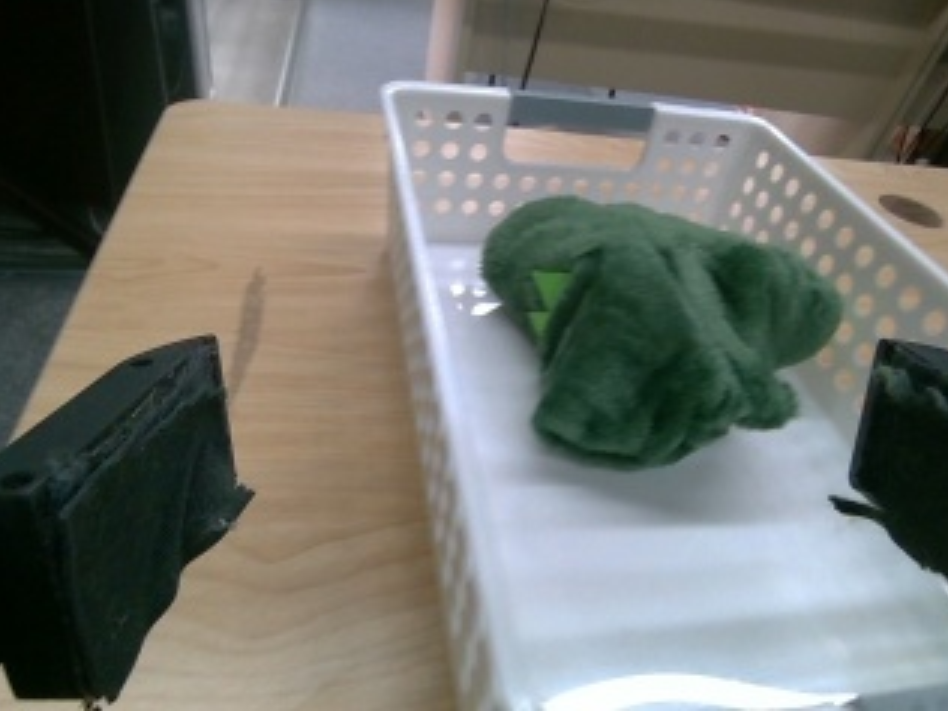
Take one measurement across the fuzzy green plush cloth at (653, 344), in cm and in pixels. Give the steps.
Real span ≈ 12.6 cm
Edges: (503, 299), (787, 385)
Apparent span = sqrt((787 - 503)^2 + (385 - 299)^2) = 297 px
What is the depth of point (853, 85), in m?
1.623
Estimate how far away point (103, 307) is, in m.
0.283
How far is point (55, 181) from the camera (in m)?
1.197
